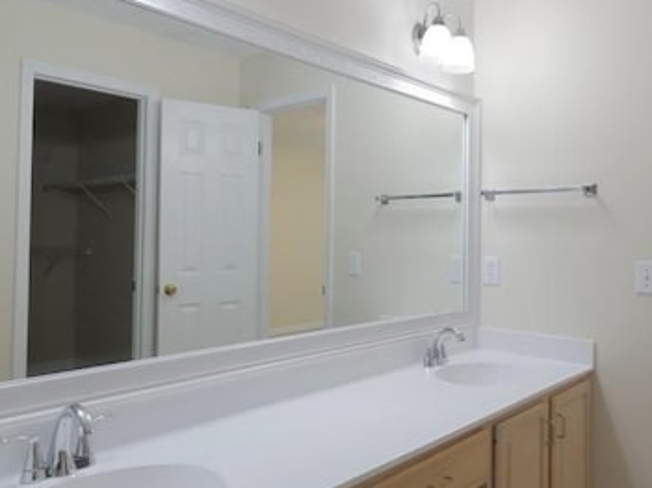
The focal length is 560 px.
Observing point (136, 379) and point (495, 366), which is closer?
point (136, 379)

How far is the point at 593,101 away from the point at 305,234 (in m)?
1.34

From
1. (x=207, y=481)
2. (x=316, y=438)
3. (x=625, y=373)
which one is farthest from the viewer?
(x=625, y=373)

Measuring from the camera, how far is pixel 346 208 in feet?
6.81

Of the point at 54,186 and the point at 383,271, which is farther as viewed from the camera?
the point at 383,271

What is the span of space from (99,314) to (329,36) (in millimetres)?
1163

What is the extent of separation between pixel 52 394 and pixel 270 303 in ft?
2.20

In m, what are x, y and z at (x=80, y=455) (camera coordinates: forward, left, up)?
(1.21, 0.51, -0.44)

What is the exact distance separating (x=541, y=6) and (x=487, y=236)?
3.42 ft

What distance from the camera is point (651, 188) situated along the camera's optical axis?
82.5 inches

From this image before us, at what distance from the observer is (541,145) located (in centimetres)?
240

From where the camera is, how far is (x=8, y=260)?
4.13 ft

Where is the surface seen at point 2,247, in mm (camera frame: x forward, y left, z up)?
(1251, 687, -7)

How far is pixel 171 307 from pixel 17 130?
1.86 ft

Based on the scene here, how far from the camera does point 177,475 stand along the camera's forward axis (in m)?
1.22

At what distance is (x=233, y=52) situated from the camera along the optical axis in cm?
164

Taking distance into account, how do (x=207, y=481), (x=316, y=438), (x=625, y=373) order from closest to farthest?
(x=207, y=481)
(x=316, y=438)
(x=625, y=373)

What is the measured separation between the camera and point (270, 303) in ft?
5.82

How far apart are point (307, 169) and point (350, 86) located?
0.36 metres

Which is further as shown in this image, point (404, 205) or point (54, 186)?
point (404, 205)

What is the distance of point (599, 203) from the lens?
7.30 feet

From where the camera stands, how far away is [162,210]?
5.07 feet

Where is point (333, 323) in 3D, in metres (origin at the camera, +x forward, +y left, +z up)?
(1.95, -0.03, -0.28)
